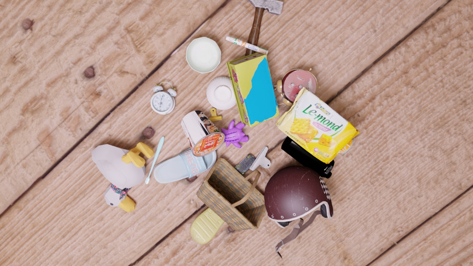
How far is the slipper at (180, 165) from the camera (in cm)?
120.9
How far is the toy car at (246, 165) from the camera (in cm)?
123.5
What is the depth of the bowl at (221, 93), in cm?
116.6
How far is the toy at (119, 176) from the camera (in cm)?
118.4
